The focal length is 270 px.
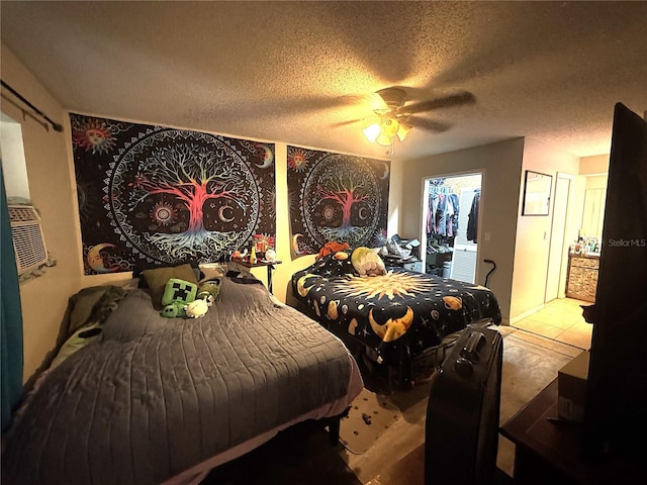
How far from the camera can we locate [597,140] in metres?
3.17

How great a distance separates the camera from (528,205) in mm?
3340

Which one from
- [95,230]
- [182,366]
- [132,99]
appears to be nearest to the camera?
[182,366]

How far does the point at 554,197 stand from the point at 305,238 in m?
3.51

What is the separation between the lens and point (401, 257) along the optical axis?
161 inches

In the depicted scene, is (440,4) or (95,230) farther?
(95,230)

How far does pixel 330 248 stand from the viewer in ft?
12.4

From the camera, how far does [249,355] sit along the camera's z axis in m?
1.56

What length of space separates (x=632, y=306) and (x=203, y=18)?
1.83 m

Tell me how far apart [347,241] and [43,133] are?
3228 mm

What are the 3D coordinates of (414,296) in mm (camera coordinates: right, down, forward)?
(855, 505, 2518)

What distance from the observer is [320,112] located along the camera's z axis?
2.33 metres

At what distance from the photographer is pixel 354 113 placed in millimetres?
2375

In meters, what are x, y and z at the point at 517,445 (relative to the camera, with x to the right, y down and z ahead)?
(0.63, 0.66, 0.88)

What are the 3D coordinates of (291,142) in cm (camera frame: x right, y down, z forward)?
(-40, -126, 340)

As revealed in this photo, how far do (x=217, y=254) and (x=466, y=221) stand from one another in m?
4.42

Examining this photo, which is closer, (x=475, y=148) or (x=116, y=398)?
(x=116, y=398)

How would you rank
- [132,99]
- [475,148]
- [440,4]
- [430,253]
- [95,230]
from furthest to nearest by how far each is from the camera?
[430,253] → [475,148] → [95,230] → [132,99] → [440,4]

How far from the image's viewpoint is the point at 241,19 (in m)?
1.20

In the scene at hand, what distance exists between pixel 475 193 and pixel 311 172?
3020 millimetres

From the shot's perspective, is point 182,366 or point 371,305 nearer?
point 182,366

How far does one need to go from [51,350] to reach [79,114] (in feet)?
6.28

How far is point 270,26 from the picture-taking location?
4.11 ft
